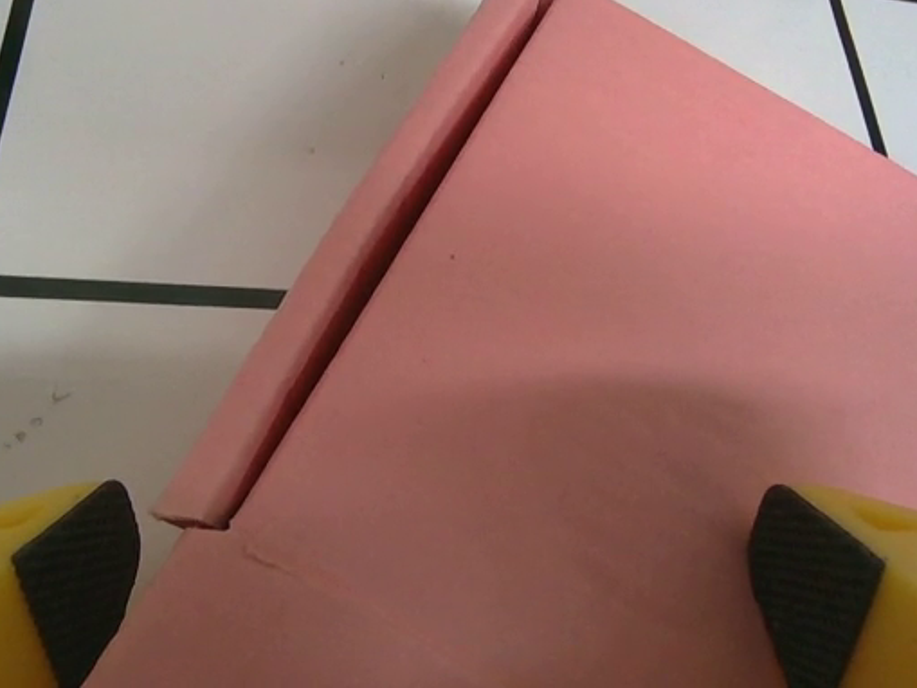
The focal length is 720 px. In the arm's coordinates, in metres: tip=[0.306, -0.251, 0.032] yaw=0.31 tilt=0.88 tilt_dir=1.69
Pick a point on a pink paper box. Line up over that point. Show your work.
Pink paper box: pixel (496, 431)
Spot straight below the gripper: (445, 519)
Error right in the picture: about 0.005 m
Error up in the picture: about 0.010 m
Picture right, in the arm's axes = (cos(yaw), sin(yaw)) = (cos(0.31), sin(0.31)) = (0.952, 0.305)
Picture up, in the arm's axes = (-sin(yaw), cos(yaw)) = (-0.305, 0.952)
Move = error right * picture right + error up * picture up = 0.005 * (0.952, 0.305) + 0.010 * (-0.305, 0.952) = (0.002, 0.011) m
New position = tip + move = (0.306, -0.251) + (0.002, 0.011) = (0.308, -0.240) m
Length of the move = sqrt(0.002^2 + 0.011^2) = 0.011 m
Lined up to begin with (within 0.02 m)? 0.011 < 0.02, so yes
